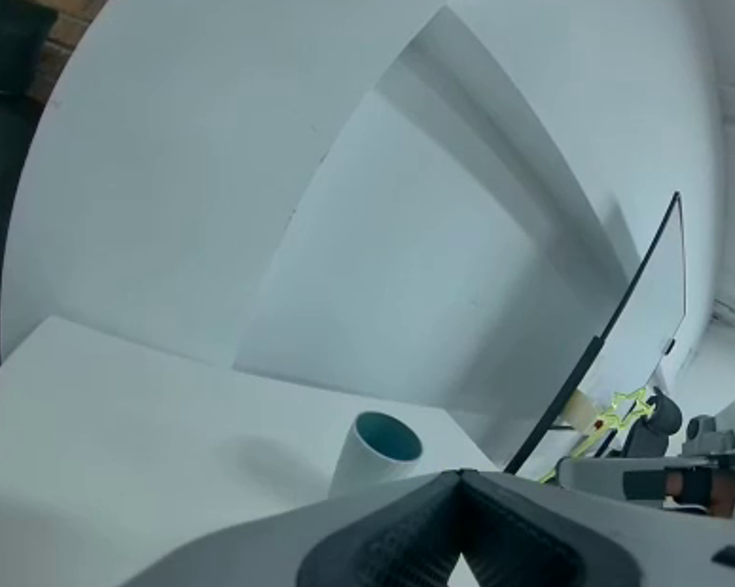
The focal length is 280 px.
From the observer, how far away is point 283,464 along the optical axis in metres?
0.318

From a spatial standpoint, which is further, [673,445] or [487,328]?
[673,445]

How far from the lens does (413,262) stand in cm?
72.1

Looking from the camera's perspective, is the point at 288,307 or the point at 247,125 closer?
the point at 247,125

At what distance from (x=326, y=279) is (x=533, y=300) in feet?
2.368

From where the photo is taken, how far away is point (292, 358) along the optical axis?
2.293 ft

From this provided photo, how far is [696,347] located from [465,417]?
435.8cm

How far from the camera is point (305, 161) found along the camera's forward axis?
40.6 cm

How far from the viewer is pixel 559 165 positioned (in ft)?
2.009

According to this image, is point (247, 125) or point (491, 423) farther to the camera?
point (491, 423)

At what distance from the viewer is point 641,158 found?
0.673 metres

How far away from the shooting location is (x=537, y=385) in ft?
3.644

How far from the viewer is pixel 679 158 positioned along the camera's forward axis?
0.762m

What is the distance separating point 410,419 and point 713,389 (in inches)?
193.58

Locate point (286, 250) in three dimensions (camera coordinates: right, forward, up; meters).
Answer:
(-0.168, 0.618, 0.089)

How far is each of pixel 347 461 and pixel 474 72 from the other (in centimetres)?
73.8

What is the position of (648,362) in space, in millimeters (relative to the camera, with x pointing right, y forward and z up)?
(1395, 960, -315)
